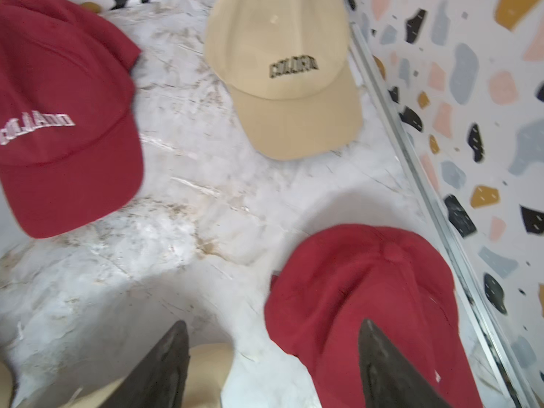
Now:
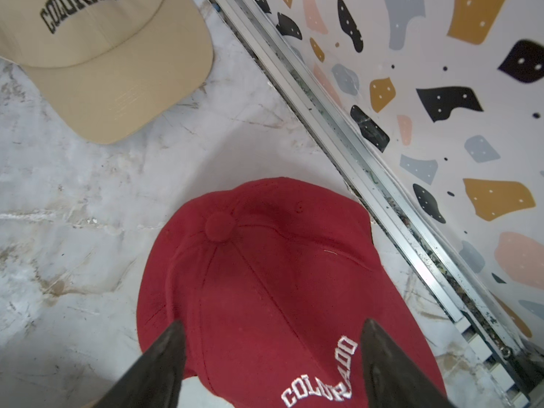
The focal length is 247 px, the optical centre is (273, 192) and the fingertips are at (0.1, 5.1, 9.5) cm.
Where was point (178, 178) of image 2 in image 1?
[314, 201]
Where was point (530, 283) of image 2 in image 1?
out of view
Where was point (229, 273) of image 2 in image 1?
[391, 287]
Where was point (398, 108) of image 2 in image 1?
[496, 212]
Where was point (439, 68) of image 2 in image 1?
out of view
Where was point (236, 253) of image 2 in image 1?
[399, 275]
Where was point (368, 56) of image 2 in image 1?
[483, 168]
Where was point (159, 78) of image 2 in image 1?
[324, 127]
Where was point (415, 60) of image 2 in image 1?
[528, 186]
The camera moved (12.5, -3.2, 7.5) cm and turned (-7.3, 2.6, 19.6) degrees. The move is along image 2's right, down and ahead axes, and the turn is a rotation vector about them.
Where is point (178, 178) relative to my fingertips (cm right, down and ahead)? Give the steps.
In image 1: (314, 201)
Lens distortion: small
With the camera's turn undone = (314, 201) rotated by (7.3, -2.6, -19.6) degrees = (298, 158)
Disparity in x = 298 - 178 = 120 px
Pixels from centre = 298 - 273 = 25 px
Depth = (focal length * move right - pixels from centre * move ahead) / disparity = (247 * 12.5 - 25 * 7.5) / 120 = (3087.5 - 187.5) / 120 = 2900 / 120 = 24.2 cm
Right of the camera = (x - centre x) * depth / focal length = (178 - 273) * 24.2 / 247 = -9.3 cm
Down from the camera = (y - centre y) * depth / focal length = (178 - 192) * 24.2 / 247 = -1.4 cm
Offset = (right, down, depth) - fingertips = (-9.3, -1.4, 24.2) - (0.1, 5.1, 9.5) = (-9.4, -6.5, 14.7) cm
If I closed now, would that point be between the fingertips? no
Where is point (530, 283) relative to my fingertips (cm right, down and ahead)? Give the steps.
In image 1: out of view, so can't triangulate
Depth by eye ≈ 21.4 cm
Right of the camera ≈ 22.4 cm
Down from the camera ≈ 7.4 cm
Offset = (right, down, depth) - fingertips = (22.4, 7.4, 21.4) - (0.1, 5.1, 9.5) = (22.3, 2.3, 11.9) cm
If I closed now, would that point be between the fingertips? no
